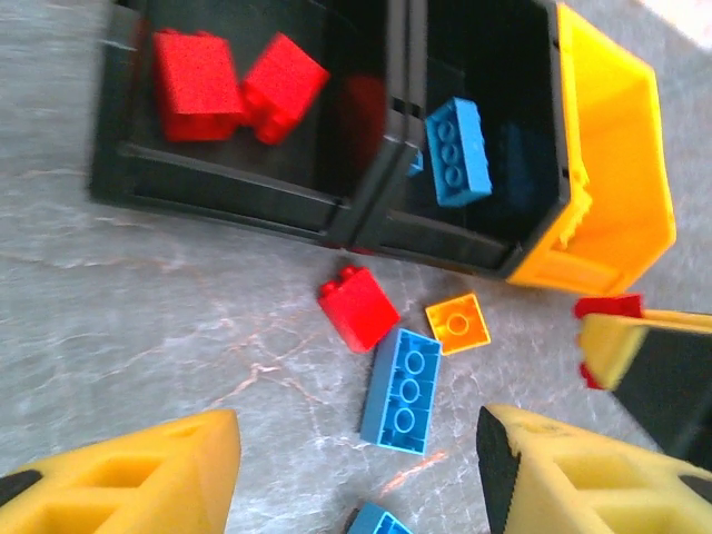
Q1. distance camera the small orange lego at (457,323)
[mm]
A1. 276mm

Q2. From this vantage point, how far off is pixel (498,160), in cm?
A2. 29.7cm

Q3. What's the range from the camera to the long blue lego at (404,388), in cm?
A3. 25.1cm

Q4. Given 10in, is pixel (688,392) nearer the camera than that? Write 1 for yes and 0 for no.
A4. 1

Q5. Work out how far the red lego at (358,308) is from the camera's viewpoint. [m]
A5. 0.244m

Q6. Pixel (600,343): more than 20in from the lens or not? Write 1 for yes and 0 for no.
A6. 0

